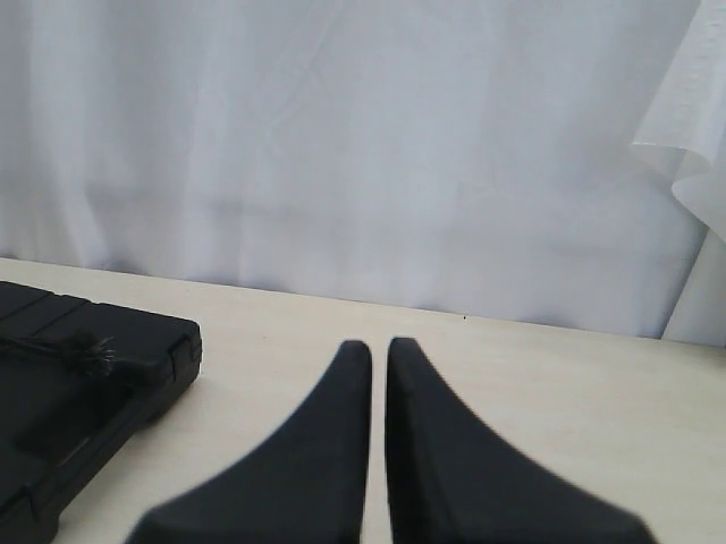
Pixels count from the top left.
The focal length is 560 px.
camera depth of the case seen at (78, 387): 16.0 inches
distance camera to the point at (377, 449): 18.4 inches
the point at (483, 226) camera range: 27.3 inches
viewer distance to the point at (56, 414): 15.1 inches
the point at (248, 470) or the point at (504, 371) in front: The point at (248, 470)
the point at (398, 184) z-depth: 26.8 inches
lens-to-point at (419, 415) distance: 3.3 inches
the point at (398, 184) → the case seen at (78, 387) length: 16.2 inches
